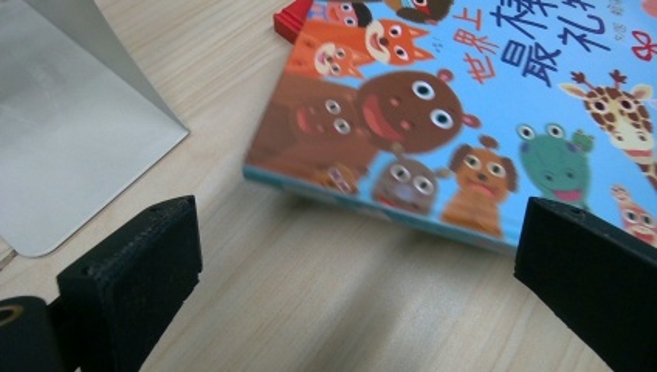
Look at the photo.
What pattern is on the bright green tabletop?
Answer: The tabletop isn't green; it is a pale, light wood colour with a grain pattern.
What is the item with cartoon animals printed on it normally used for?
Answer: Reading stories to children
Which is nearest the camera out of the spot at pixel (332, 239) and the spot at pixel (293, 16)?
Answer: the spot at pixel (332, 239)
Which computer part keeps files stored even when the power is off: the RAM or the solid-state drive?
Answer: The solid-state drive
Which one is deeper in the image, the spot at pixel (375, 236) or the spot at pixel (440, 233)?
Answer: the spot at pixel (375, 236)
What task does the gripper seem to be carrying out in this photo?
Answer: Handling a picture book
